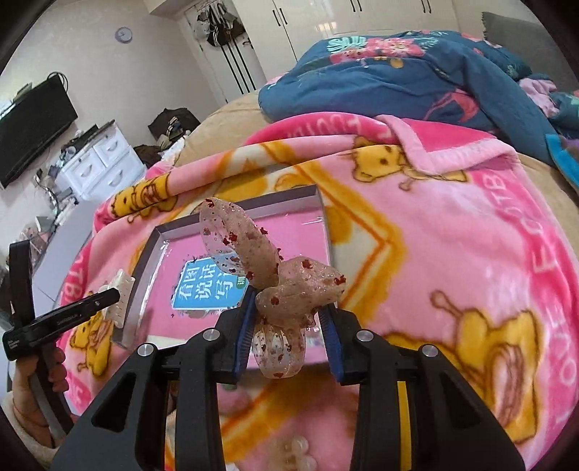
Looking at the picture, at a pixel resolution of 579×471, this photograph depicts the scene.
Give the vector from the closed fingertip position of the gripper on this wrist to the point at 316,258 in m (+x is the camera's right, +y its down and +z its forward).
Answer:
(0.033, -0.012, 0.135)

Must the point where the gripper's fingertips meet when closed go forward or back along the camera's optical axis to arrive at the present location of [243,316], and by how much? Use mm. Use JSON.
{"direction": "back", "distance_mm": 40}

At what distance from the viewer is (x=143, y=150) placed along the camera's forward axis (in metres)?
1.345

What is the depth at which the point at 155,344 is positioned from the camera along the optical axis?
0.238 m

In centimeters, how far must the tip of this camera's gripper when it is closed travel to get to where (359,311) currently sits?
11.1

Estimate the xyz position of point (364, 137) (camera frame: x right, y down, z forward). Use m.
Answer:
(0.147, -0.192, 0.377)

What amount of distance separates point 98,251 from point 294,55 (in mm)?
2494

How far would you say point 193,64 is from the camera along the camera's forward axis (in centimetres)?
219.7

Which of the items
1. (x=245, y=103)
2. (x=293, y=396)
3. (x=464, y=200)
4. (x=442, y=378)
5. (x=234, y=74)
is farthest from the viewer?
(x=234, y=74)

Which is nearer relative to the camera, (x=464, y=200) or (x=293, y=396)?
(x=293, y=396)

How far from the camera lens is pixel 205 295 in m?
0.272

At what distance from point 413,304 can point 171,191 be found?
0.480 metres

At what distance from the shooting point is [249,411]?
0.165 m

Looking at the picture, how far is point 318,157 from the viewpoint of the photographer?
390 millimetres

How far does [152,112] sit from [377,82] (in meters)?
2.332

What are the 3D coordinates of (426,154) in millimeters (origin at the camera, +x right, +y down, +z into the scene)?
(227, -137, 295)

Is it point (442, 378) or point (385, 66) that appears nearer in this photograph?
point (442, 378)

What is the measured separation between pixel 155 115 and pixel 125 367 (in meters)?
2.546

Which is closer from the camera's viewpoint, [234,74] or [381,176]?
[381,176]

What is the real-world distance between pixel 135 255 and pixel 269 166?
0.335m

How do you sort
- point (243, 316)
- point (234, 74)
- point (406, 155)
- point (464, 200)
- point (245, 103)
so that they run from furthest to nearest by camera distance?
1. point (234, 74)
2. point (245, 103)
3. point (406, 155)
4. point (464, 200)
5. point (243, 316)

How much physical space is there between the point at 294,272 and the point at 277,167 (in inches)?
13.42

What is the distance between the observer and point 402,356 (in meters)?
0.064

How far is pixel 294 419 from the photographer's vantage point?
0.152 metres

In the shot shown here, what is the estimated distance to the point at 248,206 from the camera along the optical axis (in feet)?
1.085

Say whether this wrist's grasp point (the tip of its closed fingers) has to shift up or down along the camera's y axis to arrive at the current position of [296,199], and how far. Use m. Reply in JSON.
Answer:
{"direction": "up", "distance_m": 0.092}

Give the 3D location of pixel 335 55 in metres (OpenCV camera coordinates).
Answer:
(0.112, -0.425, 0.381)
